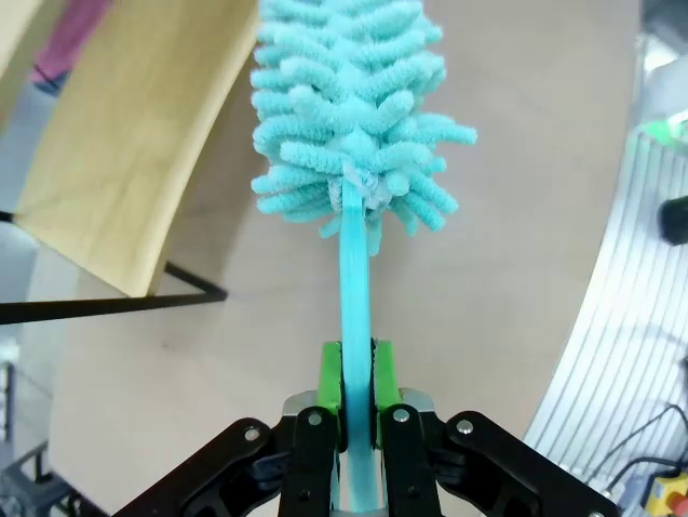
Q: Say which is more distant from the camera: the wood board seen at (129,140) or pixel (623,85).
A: Pixel (623,85).
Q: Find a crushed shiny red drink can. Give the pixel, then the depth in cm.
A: The camera can't see the crushed shiny red drink can from here.
